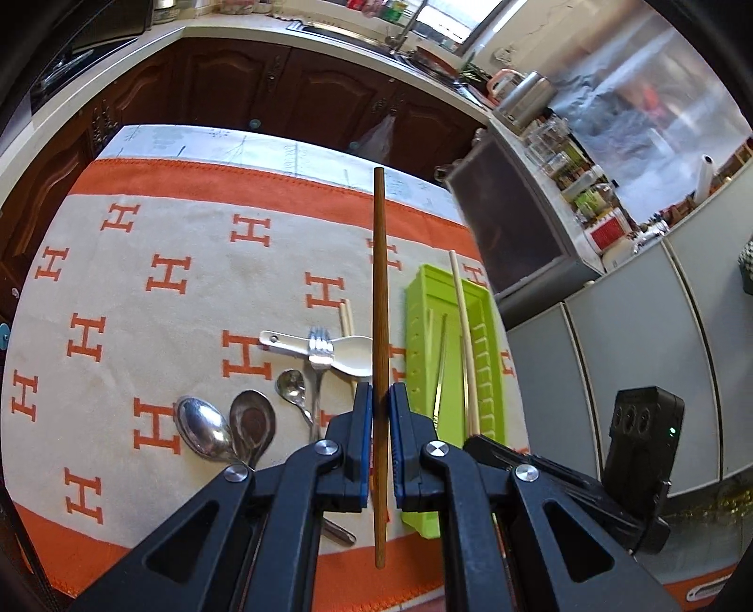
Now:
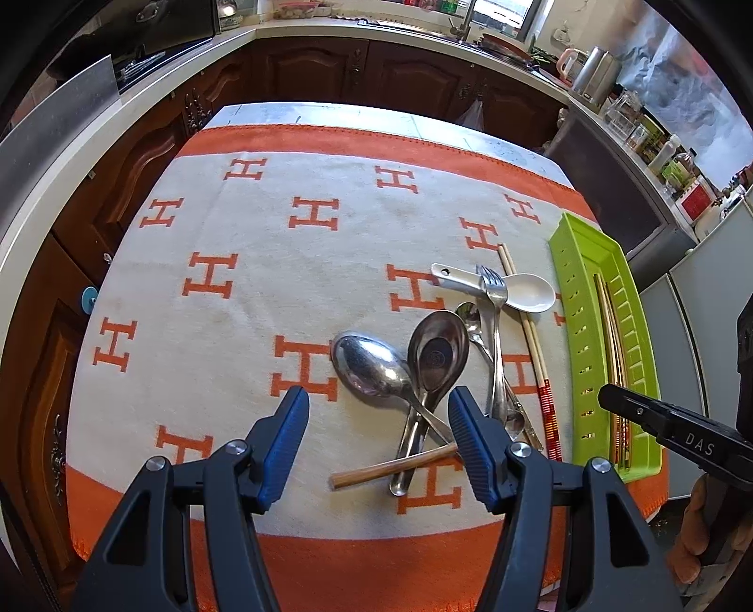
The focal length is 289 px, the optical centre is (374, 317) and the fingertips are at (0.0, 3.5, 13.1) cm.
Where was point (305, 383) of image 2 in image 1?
[157, 439]
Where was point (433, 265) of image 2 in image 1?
[262, 332]
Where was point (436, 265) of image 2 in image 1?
[264, 332]
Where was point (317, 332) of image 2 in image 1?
[164, 396]
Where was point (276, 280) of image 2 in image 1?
[135, 346]
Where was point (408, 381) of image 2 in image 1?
[231, 442]
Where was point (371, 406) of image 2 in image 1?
[206, 460]
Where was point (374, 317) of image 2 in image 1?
[209, 383]
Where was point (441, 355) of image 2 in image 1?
[257, 422]
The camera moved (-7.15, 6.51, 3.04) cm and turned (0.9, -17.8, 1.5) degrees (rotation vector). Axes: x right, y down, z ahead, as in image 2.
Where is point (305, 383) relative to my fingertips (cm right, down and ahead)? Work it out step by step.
In image 1: (157, 439)
Lens distortion: too large to triangulate
Estimated depth ≈ 19.3 cm
Right of the camera ≈ -4.8 cm
Down from the camera ≈ 4.6 cm
Offset = (right, down, depth) - fingertips = (-4.8, 4.6, 19.3) - (0.0, 3.5, 13.1) = (-4.8, 1.1, 6.2) cm
Would closing now pinch that exact spot? no
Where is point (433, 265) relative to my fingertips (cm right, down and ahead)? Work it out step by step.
In image 1: (262, 332)
Lens distortion: too large to triangulate
Estimated depth ≈ 24.4 cm
Right of the camera ≈ 5.1 cm
Down from the camera ≈ -4.5 cm
Offset = (right, down, depth) - fingertips = (5.1, -4.5, 24.4) - (0.0, 3.5, 13.1) = (5.1, -8.0, 11.3) cm
Would closing now pinch that exact spot? no
